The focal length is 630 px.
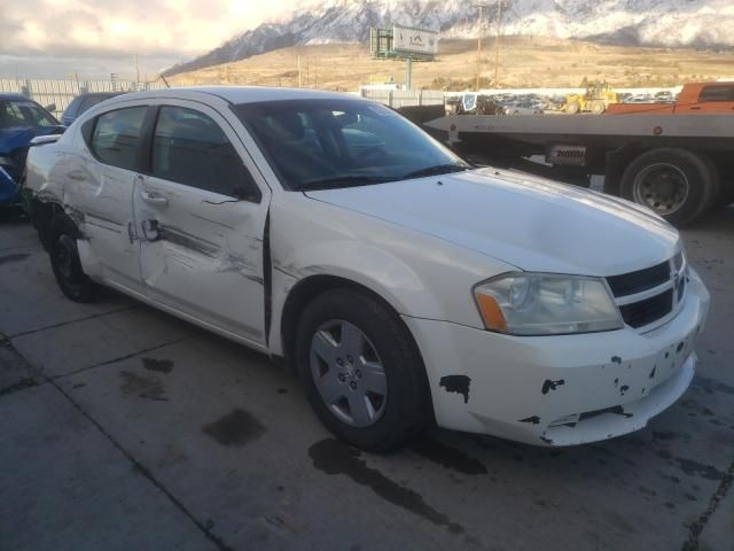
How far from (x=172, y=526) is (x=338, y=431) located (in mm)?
817

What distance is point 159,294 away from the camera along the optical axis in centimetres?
367

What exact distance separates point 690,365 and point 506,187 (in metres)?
1.22

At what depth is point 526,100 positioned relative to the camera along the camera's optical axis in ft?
147

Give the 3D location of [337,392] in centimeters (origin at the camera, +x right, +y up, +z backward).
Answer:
(-13, -53, -284)

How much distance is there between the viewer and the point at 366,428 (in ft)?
8.99

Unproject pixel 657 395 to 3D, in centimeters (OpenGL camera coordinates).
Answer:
(122, -50, -262)

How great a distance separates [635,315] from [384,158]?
1.58m

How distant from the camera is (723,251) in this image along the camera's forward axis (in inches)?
251

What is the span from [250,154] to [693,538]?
2.49 metres

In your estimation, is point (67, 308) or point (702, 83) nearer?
point (67, 308)

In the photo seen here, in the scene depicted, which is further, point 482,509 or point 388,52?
point 388,52

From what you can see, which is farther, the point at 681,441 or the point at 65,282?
the point at 65,282

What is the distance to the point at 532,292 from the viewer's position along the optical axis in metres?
2.32

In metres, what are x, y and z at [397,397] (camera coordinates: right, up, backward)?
(0.12, -0.50, -2.55)

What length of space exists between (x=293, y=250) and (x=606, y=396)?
1.43 meters

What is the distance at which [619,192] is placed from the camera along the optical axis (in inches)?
300

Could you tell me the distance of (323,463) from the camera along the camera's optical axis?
2777 mm

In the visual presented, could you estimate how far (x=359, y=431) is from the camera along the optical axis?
2775 millimetres

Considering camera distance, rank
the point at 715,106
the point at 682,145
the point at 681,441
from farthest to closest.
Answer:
the point at 715,106
the point at 682,145
the point at 681,441

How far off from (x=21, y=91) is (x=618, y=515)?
30239 mm

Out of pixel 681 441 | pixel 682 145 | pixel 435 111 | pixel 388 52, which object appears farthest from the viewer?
pixel 388 52

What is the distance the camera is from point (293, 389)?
3.46m
